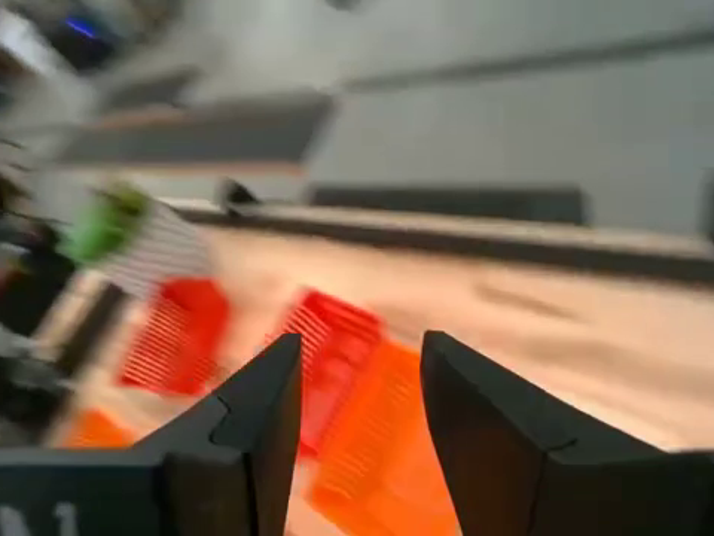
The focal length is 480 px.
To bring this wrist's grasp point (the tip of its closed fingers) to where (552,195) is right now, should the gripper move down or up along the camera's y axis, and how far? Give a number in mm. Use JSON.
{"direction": "up", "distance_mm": 234}

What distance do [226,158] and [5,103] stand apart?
2.891m

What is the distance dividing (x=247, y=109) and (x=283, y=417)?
2716 millimetres

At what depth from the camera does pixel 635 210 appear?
1341 mm

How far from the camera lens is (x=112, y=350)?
69.8 centimetres

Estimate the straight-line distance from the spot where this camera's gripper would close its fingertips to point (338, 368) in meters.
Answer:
0.385

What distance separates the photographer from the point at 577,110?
1.609 m

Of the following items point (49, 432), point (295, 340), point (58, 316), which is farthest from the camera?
point (58, 316)

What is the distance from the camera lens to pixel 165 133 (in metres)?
2.865

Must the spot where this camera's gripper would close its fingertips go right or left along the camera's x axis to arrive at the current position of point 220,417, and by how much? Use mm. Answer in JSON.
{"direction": "left", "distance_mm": 19}

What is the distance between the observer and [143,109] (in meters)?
3.244

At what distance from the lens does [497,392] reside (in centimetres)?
7.6

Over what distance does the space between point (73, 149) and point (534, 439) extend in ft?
13.430

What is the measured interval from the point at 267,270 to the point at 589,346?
15.73 inches

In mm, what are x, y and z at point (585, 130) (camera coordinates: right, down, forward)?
(707, -430, 1550)

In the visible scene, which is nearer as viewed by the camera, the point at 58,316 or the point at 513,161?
the point at 58,316

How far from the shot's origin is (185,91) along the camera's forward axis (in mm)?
3056

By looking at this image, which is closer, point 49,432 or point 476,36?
point 49,432

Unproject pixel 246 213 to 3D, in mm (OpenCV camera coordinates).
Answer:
(-170, -83, 716)

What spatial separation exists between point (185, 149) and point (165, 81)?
103.6 cm

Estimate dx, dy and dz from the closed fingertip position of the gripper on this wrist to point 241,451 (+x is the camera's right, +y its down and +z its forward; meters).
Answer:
(-0.015, 0.003, -0.054)

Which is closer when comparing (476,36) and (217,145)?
(476,36)

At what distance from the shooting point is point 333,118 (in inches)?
85.48

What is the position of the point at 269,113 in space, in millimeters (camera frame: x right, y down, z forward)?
(-455, -798, 2442)

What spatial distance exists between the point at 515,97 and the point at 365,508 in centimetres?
166.7

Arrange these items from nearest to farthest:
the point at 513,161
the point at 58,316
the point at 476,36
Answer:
the point at 58,316 < the point at 513,161 < the point at 476,36

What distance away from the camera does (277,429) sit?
0.072 m
